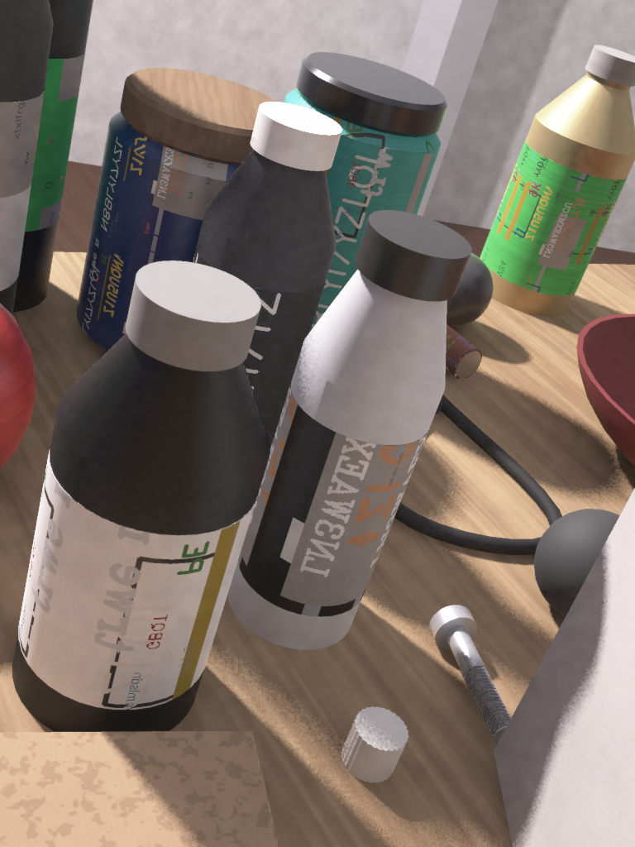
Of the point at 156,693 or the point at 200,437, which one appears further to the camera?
the point at 156,693

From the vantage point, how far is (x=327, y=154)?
360 millimetres

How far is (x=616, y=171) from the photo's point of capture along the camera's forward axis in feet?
1.969

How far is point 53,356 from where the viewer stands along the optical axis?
1.473ft

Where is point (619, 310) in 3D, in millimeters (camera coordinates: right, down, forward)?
(201, -75, 692)

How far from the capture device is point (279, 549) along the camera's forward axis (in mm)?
323

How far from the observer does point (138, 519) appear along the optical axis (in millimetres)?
246

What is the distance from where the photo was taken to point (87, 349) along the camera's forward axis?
462mm

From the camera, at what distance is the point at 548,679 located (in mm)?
296

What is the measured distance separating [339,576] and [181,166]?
0.589 ft

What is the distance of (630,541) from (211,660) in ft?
0.442

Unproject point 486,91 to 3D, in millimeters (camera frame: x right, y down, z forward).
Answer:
(556, -1092, 3427)

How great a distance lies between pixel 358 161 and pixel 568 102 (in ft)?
0.644

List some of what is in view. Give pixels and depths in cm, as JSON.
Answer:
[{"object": "bolt", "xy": [457, 638], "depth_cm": 35.0}, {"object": "cap", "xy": [374, 744], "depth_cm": 29.6}]

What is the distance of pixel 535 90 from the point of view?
3.476 metres

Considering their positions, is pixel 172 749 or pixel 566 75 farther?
pixel 566 75

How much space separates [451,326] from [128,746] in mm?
372

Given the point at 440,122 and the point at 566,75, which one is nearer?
the point at 440,122
